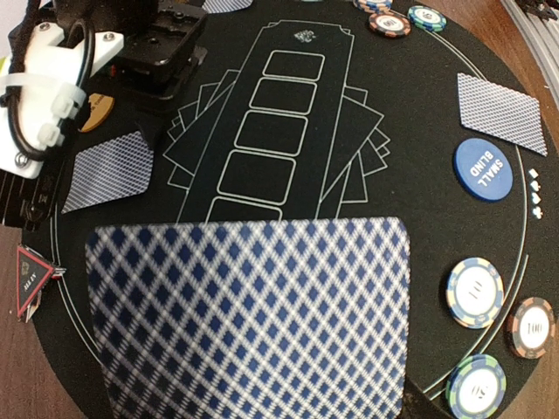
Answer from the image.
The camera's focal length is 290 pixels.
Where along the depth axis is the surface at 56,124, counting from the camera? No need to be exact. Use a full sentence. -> The z-distance from the camera to the surface at 56,124 is 8 centimeters.
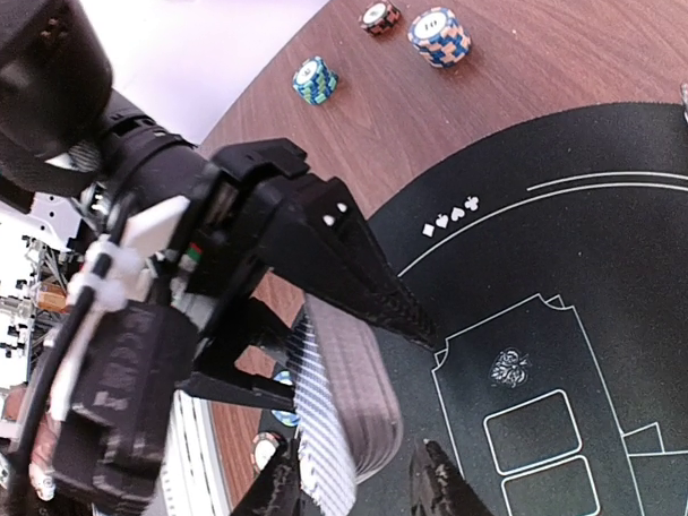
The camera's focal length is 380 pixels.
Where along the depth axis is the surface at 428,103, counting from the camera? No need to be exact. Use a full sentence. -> The z-distance from the camera to the surface at 428,103 is 27 centimeters.
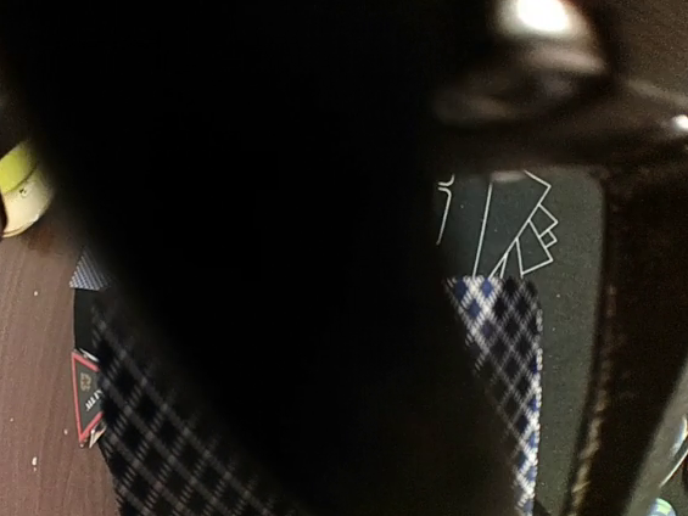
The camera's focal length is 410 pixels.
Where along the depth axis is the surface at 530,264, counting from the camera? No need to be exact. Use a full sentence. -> The z-distance from the camera to the surface at 530,264 is 19 centimeters.
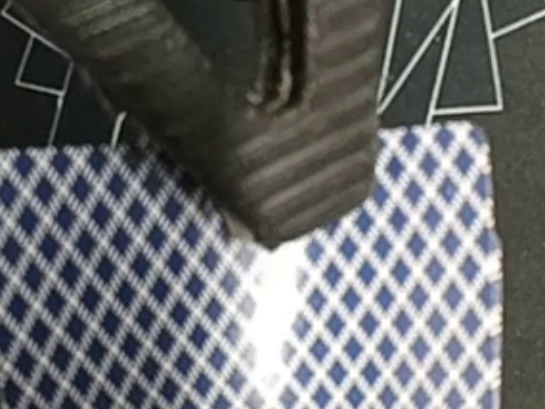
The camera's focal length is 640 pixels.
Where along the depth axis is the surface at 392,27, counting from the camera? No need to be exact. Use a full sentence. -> The z-distance from the camera to the surface at 392,27 is 15 centimeters.
